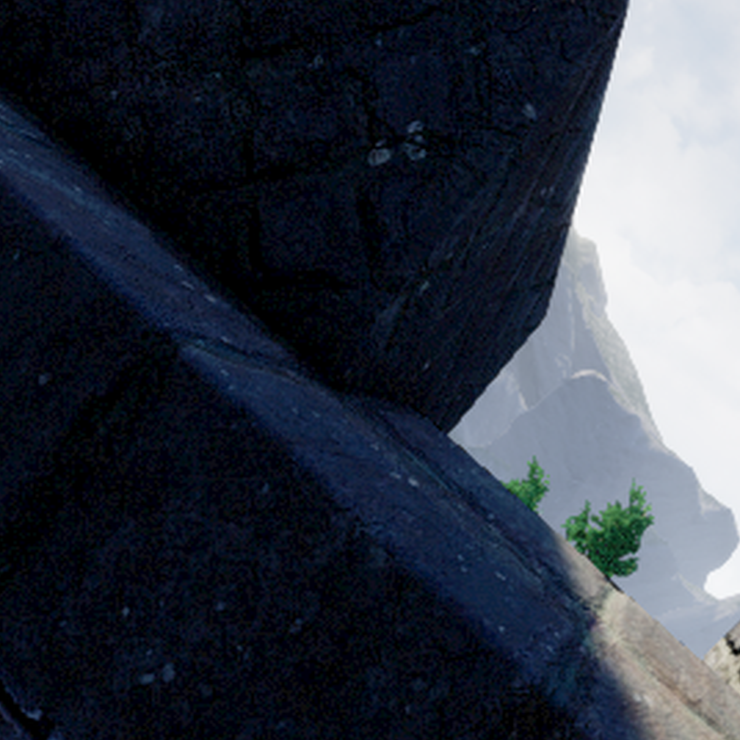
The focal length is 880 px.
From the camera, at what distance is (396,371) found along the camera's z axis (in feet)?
7.17

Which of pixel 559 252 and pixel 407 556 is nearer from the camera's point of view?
pixel 407 556

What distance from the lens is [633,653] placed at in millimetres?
1605

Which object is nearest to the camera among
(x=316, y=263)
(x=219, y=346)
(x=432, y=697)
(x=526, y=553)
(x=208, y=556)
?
(x=432, y=697)

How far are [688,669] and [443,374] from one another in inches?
40.6

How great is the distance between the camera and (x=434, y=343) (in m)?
2.26

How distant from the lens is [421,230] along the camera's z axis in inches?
72.7

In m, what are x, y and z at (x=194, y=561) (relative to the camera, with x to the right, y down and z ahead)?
(-0.23, 0.27, 1.20)

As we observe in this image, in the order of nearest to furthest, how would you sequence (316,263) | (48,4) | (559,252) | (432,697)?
(432,697) < (316,263) < (48,4) < (559,252)

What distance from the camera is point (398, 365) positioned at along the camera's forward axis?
2175 millimetres

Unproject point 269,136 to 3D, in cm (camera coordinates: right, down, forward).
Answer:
(-21, -49, 198)

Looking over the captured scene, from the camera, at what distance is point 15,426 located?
1329 millimetres

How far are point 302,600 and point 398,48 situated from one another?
4.05ft

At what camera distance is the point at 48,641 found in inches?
49.8

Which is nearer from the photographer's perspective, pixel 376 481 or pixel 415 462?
pixel 376 481

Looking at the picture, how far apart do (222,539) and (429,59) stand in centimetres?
114

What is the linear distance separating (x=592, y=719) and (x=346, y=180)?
1.24 meters

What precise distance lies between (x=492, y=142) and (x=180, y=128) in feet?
2.31

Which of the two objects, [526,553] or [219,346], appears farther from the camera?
[526,553]

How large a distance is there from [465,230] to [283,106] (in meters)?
0.47

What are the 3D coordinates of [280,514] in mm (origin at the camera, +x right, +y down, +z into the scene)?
(-115, 197, 1171)

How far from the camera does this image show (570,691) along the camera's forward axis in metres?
1.10

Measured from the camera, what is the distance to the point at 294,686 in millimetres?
1133
